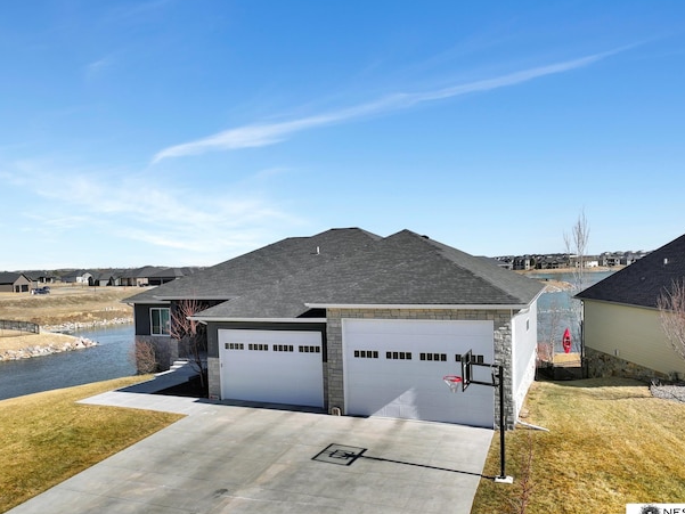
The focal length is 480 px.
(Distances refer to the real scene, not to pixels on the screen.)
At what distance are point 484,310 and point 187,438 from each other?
912 centimetres

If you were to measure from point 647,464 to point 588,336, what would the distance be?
15021 mm

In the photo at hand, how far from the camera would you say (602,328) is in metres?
23.6

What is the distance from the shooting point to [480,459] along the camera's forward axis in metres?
11.3

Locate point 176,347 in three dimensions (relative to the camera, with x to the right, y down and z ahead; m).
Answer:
(-8.41, 4.56, 24.15)

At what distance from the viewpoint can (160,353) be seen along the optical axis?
2452cm

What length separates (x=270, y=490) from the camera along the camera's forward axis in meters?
10.3

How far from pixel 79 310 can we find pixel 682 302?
248 feet

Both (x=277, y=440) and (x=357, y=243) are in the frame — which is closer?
(x=277, y=440)

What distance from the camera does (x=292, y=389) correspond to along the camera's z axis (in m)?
16.4

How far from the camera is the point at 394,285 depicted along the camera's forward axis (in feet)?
49.5

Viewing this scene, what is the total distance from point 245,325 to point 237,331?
1.36 feet

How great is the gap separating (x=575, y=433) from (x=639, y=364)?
10192mm

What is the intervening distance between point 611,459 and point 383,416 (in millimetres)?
6127

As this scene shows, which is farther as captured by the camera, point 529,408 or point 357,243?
point 357,243

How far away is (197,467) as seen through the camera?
1157cm

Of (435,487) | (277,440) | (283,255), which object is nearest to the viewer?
(435,487)

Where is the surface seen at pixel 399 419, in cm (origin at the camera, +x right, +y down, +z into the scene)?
(171, 490, 1435)

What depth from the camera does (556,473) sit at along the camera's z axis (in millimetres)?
10350

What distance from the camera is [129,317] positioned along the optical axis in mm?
72045

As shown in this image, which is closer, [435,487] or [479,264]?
[435,487]

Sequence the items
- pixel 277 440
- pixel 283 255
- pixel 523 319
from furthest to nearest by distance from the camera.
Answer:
pixel 283 255 > pixel 523 319 > pixel 277 440

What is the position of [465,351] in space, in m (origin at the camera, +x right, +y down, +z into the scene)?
(3.50, 2.70, 13.55)
